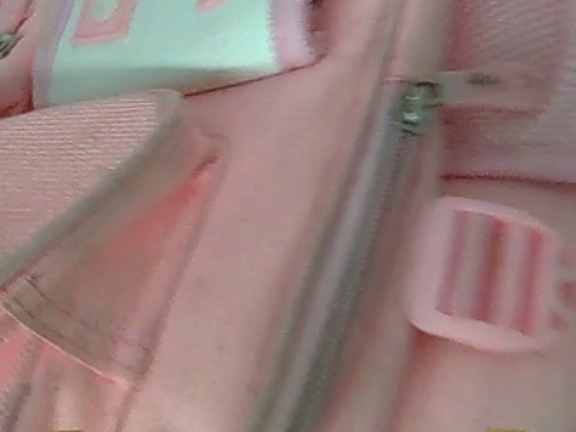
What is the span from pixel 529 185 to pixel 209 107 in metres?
0.09

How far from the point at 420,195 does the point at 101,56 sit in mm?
136

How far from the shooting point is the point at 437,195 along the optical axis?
6.64 inches

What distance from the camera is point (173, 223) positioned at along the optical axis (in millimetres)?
176

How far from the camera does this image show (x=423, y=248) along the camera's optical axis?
160mm

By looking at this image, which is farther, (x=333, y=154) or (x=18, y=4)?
(x=18, y=4)

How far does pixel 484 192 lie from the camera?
6.90 inches

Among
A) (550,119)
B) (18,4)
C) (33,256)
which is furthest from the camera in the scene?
(18,4)

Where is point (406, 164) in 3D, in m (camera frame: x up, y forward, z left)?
(0.013, 0.168, -0.029)

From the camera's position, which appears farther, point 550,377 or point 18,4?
point 18,4

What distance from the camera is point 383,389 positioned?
155mm

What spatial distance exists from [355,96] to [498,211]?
4.5 cm

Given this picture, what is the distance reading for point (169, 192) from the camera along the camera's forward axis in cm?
17.6

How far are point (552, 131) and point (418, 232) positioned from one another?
4.8 cm

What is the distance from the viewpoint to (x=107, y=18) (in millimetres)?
250

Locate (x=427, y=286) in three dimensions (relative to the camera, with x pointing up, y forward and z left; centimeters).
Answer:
(-1.6, 15.7, -3.2)

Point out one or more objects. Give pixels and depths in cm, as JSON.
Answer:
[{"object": "plastic buckle", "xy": [489, 277], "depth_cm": 15.8}]

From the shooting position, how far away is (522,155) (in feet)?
0.57
